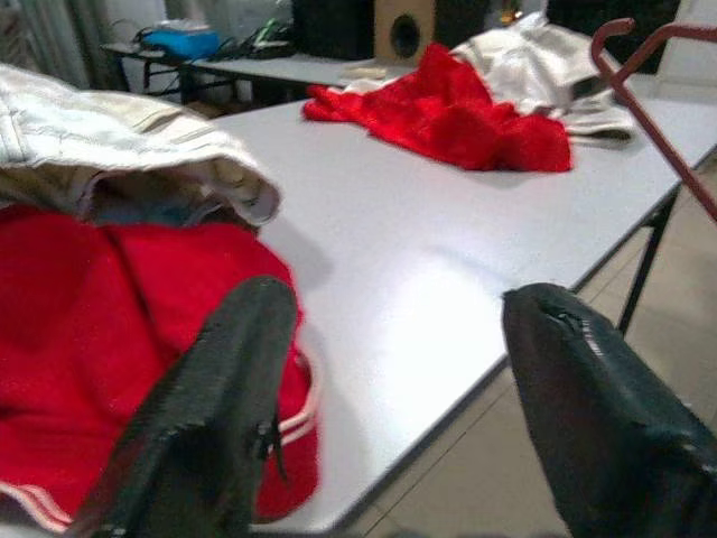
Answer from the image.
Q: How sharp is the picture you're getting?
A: Rather soft and grainy
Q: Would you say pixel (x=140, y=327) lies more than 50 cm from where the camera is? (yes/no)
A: No
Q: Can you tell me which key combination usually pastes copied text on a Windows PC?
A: Ctrl+V
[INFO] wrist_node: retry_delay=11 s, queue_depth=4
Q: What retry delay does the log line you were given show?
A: 11 s
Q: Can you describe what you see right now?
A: My two dark gripper fingers are in front of a white table with red and pale striped clothes on it, with cables, a blue item and a speaker-like box in the background.
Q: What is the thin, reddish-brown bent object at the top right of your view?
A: It looks like the hooked end of a coated wire clothes hanger.
